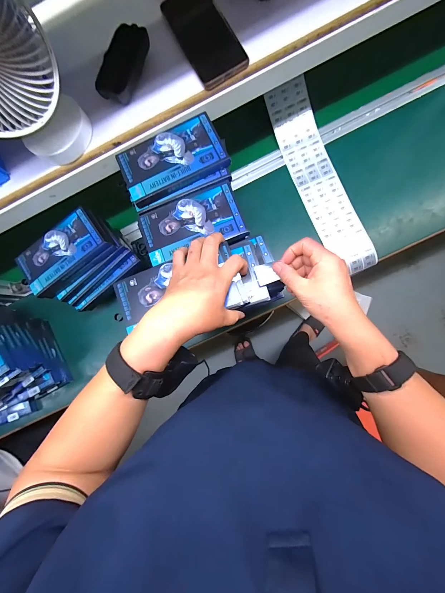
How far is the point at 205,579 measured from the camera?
0.144 m

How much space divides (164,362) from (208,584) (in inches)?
6.59

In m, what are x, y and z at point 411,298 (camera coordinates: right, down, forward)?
(0.914, 0.010, 1.180)

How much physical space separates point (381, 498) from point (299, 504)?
53 mm

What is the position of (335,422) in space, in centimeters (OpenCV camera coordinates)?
(10.3, 11.5, 22.3)

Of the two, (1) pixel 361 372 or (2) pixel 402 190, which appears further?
(2) pixel 402 190

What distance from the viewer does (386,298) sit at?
3.859 feet

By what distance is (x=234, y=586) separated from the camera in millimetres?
141

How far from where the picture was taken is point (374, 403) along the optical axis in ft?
0.944

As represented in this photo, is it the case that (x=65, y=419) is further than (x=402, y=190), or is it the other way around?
(x=402, y=190)

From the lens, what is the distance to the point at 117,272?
1.673 feet

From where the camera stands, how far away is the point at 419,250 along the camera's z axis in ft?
3.803

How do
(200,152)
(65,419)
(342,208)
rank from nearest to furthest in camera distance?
1. (65,419)
2. (200,152)
3. (342,208)

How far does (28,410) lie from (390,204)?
38.74 inches

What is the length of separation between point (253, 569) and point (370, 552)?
69 millimetres

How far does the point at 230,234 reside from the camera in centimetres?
38.7

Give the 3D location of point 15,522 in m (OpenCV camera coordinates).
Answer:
(-0.168, 0.183, 0.198)

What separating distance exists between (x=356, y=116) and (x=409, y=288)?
920mm

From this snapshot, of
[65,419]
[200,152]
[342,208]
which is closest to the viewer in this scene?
[65,419]

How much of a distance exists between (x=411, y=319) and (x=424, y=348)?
0.507 ft

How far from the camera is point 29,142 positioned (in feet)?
1.179

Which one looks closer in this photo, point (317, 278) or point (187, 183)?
point (317, 278)

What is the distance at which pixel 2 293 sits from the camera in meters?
0.598
